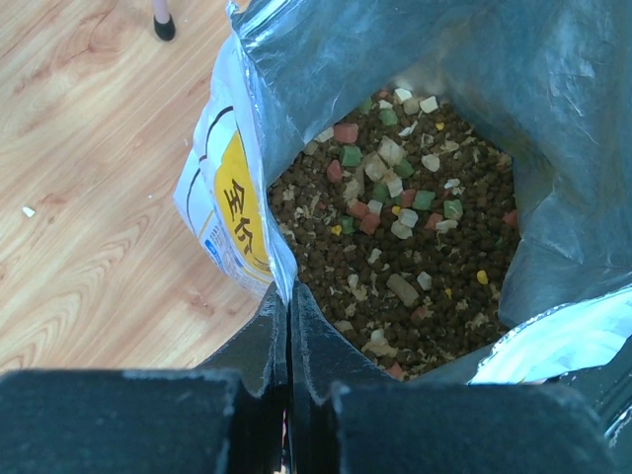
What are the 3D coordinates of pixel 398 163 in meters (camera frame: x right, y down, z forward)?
(0.065, -0.058, 0.344)

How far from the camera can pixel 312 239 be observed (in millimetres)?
336

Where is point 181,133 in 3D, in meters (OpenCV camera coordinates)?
(-0.134, -0.102, 0.418)

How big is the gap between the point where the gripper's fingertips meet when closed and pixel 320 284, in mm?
185

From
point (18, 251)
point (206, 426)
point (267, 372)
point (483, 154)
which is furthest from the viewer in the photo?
point (18, 251)

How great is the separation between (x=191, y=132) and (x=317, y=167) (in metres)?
0.157

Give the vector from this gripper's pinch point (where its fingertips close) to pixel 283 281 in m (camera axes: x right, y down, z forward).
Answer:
(0.000, -0.006, -0.028)

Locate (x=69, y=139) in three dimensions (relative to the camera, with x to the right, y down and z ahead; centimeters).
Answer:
(-24.8, -9.8, 41.4)

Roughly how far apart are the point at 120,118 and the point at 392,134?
10.64 inches

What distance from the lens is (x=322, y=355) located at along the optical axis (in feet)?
0.282

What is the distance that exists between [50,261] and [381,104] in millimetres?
345

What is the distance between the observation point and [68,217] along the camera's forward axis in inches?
16.14

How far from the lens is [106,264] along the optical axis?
1.339 ft

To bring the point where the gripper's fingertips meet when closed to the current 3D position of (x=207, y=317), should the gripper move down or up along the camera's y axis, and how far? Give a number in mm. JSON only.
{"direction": "down", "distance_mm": 59}

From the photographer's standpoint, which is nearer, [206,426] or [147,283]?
[206,426]

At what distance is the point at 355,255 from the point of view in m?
0.341

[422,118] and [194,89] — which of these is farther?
[194,89]

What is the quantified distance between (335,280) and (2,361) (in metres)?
0.342

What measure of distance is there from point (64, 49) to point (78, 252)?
0.207 metres

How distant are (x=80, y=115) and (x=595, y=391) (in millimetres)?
569

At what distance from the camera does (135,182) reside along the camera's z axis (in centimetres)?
41.4

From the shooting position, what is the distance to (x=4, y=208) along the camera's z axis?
0.409 metres

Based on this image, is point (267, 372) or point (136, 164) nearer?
point (267, 372)

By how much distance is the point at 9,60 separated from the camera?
16.44 inches

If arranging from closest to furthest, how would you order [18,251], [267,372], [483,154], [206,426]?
[206,426], [267,372], [483,154], [18,251]

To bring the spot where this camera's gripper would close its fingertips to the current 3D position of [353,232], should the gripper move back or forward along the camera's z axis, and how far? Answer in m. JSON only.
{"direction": "forward", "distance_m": 0.192}

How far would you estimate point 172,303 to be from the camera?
40.8cm
